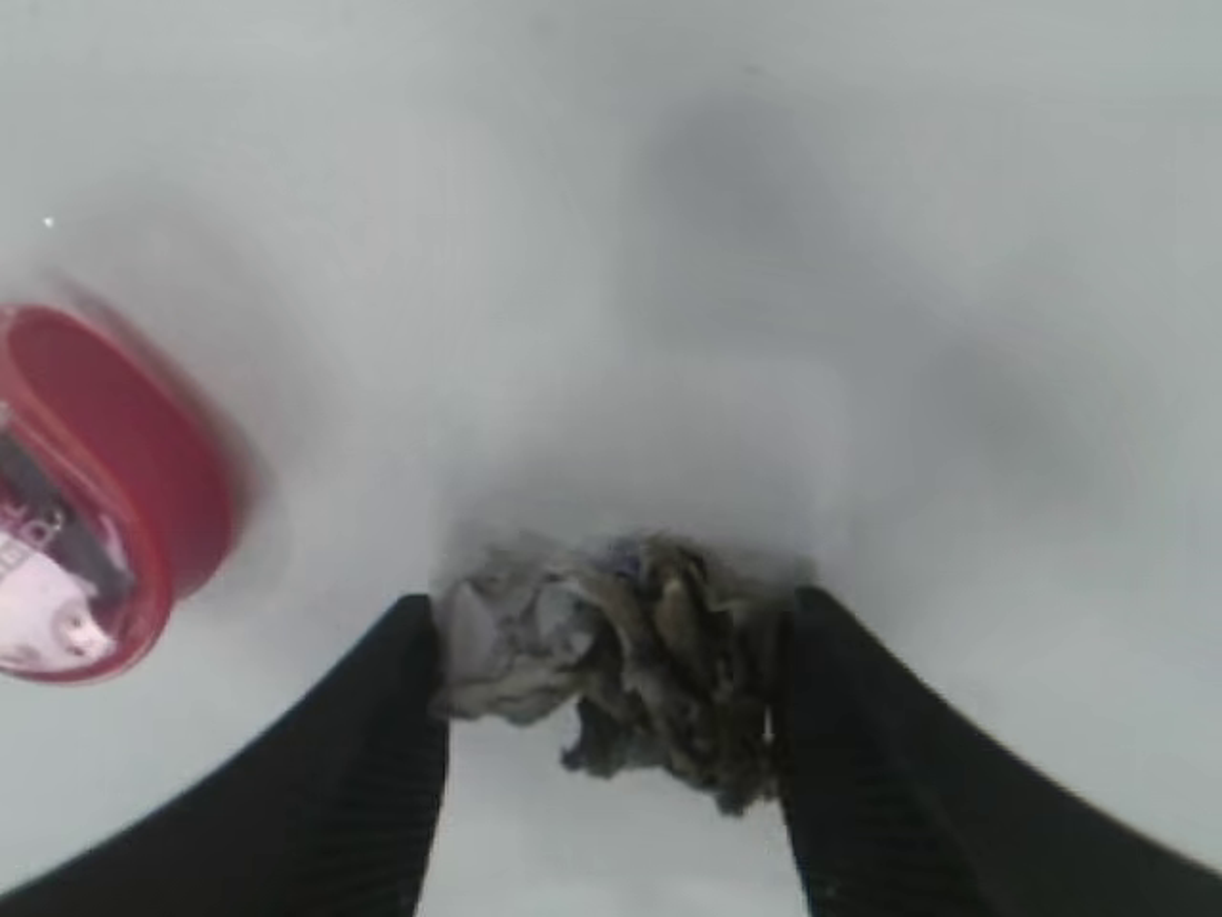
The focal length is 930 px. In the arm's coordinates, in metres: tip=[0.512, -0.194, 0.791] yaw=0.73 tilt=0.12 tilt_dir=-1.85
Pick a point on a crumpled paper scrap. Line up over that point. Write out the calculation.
Crumpled paper scrap: at (611, 671)
Where the gripper would land: (606, 620)
Error right in the picture: about 0.001 m
Error up in the picture: about 0.001 m
Picture right, in the arm's axes = (cos(yaw), sin(yaw)) = (cos(0.73), sin(0.73)) = (0.745, 0.667)
Picture up, in the arm's axes = (-sin(yaw), cos(yaw)) = (-0.667, 0.745)
Move = error right * picture right + error up * picture up = 0.001 * (0.745, 0.667) + 0.001 * (-0.667, 0.745) = (0.000, 0.001) m
New position = tip + move = (0.512, -0.194) + (0.000, 0.001) = (0.512, -0.193) m
Length of the move = sqrt(0.000^2 + 0.001^2) = 0.001 m
Already lined up (within 0.02 m)? 0.001 < 0.02, so yes
